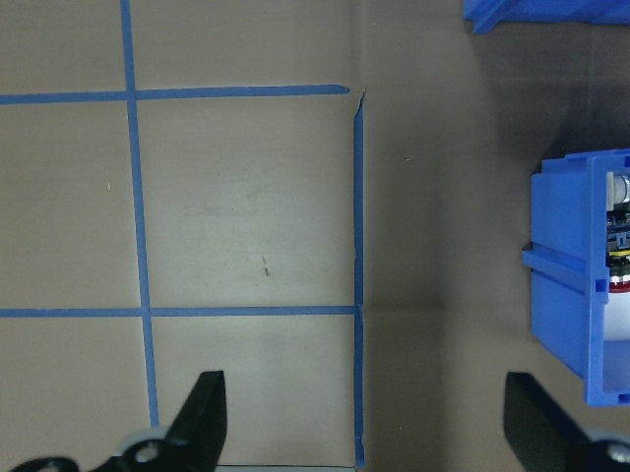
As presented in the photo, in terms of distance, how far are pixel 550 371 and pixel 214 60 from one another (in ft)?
1.633

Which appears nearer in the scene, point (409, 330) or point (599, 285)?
point (599, 285)

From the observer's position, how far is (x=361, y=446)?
0.526 m

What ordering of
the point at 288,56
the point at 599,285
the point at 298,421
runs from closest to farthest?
the point at 599,285, the point at 288,56, the point at 298,421

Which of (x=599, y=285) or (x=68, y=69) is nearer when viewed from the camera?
(x=599, y=285)

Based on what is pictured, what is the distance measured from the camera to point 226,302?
0.508 meters

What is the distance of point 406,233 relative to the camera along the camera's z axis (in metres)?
0.492

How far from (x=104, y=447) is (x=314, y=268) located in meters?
0.330

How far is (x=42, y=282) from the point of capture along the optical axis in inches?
20.15

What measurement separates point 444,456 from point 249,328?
0.882 ft

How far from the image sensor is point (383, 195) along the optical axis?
48.7 centimetres

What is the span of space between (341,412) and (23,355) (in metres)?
0.373

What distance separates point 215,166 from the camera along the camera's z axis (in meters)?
0.489

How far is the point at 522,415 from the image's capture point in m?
0.126

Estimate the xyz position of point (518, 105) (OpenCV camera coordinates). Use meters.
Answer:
(0.206, -0.135, 0.471)

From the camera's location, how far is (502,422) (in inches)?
20.36

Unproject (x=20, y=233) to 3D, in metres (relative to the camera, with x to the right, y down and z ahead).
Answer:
(-0.332, -0.003, 0.505)

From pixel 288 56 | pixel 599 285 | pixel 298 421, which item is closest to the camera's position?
pixel 599 285

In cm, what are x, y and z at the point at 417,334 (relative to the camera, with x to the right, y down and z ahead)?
(11.0, 11.0, 50.6)

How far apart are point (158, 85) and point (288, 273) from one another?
24.3cm

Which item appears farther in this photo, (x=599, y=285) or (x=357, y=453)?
(x=357, y=453)

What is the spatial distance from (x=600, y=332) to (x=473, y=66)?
280 millimetres

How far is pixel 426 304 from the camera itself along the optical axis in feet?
1.645
